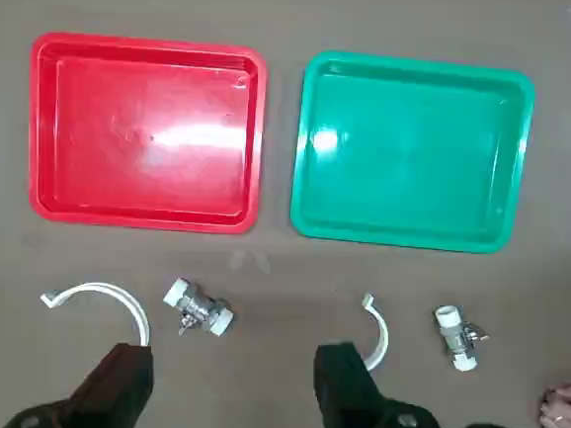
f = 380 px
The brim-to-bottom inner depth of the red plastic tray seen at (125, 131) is 0.02 m.
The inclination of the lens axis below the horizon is 84°.
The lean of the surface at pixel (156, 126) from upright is 90°.
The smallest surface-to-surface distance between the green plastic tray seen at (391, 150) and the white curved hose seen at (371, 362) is 0.08 m.
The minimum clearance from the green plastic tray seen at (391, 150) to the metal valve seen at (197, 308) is 0.16 m.
